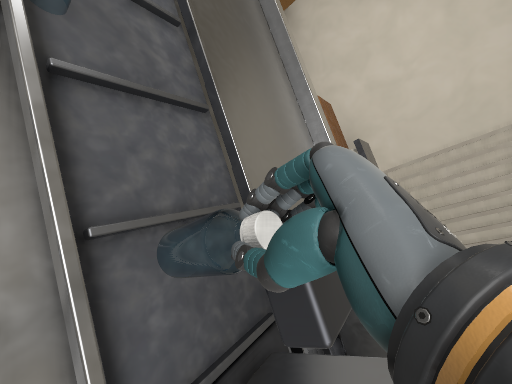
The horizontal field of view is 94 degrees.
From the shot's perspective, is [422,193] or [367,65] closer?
[422,193]

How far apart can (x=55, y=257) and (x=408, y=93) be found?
118.79 inches

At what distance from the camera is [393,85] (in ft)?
8.242

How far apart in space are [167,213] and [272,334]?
1.110 feet

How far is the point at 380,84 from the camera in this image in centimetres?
258.0

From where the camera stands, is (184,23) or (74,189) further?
(184,23)

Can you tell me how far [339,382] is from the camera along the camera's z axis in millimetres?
338

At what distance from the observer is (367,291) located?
7.3 cm

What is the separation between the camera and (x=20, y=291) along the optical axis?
0.888 ft

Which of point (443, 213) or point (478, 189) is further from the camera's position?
point (443, 213)

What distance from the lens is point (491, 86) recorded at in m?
2.092

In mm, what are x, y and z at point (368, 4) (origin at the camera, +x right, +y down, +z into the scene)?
(1224, -2041, 2590)

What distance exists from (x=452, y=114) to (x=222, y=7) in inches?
93.79

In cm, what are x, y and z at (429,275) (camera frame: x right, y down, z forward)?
(4.6, 2.2, 6.3)

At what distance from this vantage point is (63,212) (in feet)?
0.921

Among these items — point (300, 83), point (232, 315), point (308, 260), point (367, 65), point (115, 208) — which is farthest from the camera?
point (367, 65)

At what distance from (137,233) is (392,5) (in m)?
3.304

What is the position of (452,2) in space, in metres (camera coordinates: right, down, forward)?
(1.815, -1.750, 2.198)

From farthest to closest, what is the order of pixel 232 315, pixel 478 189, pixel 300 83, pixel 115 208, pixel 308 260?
pixel 478 189 → pixel 300 83 → pixel 232 315 → pixel 115 208 → pixel 308 260

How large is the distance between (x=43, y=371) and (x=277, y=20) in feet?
5.193

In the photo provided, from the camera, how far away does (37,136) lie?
28.7 centimetres

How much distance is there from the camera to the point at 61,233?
0.894ft

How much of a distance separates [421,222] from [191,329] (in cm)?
41.5
